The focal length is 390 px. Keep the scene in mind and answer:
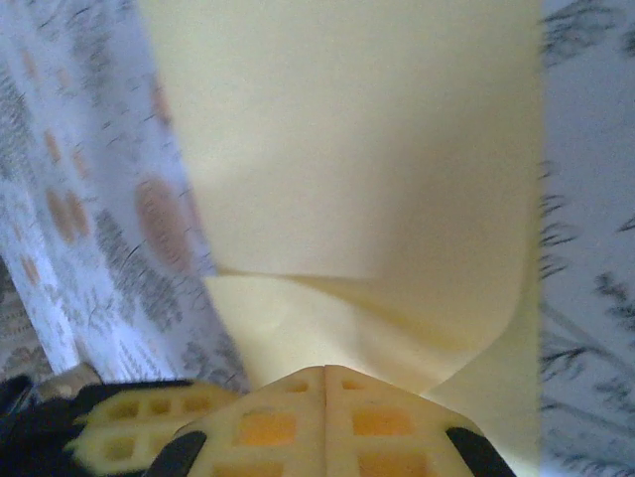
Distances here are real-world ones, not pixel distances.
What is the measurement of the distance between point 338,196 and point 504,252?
0.04m

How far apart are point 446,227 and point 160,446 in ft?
0.37

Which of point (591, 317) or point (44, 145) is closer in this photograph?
point (591, 317)

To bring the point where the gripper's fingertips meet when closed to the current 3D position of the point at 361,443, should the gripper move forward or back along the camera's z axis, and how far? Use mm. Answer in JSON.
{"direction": "back", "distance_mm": 34}

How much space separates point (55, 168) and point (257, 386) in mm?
184

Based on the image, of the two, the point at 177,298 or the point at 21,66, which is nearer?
the point at 177,298

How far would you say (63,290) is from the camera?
32.5cm

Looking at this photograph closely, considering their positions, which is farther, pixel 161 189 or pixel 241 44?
pixel 161 189

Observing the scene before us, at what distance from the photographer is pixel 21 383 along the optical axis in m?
0.16

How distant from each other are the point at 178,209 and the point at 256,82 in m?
0.07

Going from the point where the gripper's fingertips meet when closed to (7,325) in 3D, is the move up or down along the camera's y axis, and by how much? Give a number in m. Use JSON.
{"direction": "down", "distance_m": 0.093}

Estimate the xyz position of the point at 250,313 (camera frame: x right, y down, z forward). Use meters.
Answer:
(-0.024, 0.026, 0.132)

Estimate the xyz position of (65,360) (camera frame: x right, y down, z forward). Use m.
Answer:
(-0.296, 0.142, 0.445)

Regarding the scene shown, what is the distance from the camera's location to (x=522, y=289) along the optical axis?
0.07 meters

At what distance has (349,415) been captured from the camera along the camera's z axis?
69mm

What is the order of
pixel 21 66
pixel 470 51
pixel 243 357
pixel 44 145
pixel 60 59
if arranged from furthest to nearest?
1. pixel 44 145
2. pixel 21 66
3. pixel 60 59
4. pixel 243 357
5. pixel 470 51

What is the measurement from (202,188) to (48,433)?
90 mm

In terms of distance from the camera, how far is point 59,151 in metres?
0.21

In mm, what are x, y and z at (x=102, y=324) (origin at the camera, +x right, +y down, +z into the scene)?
(-155, 61, 273)

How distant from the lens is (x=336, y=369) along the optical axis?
0.09 metres

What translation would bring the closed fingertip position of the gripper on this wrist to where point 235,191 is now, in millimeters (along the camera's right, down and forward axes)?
(-26, -49, 21)

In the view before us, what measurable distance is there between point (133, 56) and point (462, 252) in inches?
4.83

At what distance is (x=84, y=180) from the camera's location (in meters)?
0.20

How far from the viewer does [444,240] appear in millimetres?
75

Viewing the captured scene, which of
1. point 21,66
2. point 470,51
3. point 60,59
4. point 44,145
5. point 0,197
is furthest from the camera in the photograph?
point 0,197

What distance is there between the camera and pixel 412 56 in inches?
2.64

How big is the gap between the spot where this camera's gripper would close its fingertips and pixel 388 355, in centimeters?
1.7
